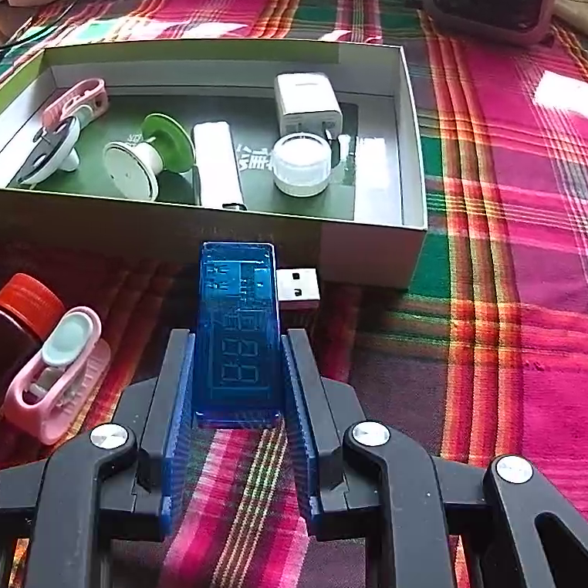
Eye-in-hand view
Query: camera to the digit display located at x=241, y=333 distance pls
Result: About 11.9 centimetres.
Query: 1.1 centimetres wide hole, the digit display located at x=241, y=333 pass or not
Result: No
